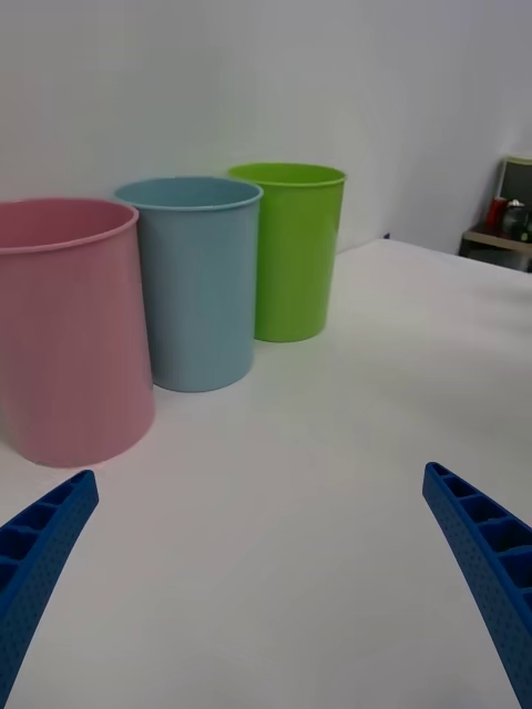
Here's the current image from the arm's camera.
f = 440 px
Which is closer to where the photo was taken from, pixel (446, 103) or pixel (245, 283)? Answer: pixel (245, 283)
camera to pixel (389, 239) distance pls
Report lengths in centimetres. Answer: 107.0
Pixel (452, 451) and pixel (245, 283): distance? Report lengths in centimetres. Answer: 28.8
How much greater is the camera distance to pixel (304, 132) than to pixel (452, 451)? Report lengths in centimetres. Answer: 26.6
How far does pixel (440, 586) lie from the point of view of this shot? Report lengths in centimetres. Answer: 32.7
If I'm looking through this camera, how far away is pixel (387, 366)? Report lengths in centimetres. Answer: 59.4
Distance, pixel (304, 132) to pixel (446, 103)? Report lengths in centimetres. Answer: 54.8
